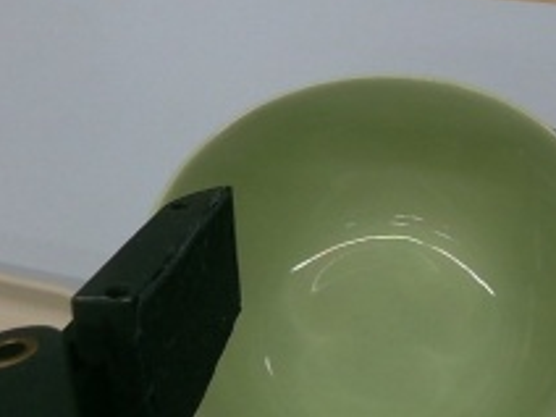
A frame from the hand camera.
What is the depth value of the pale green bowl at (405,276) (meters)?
The pale green bowl at (405,276) is at a depth of 0.193 m.
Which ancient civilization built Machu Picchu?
Machu Picchu was built by the Inca.
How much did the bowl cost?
Can't tell from a photo.
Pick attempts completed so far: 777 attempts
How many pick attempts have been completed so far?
So far, 777 attempts have been completed.
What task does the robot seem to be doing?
Possibly reaching to grasp a bowl.
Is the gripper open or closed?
I can't tell for sure, because only one dark finger of the gripper is clearly in view.
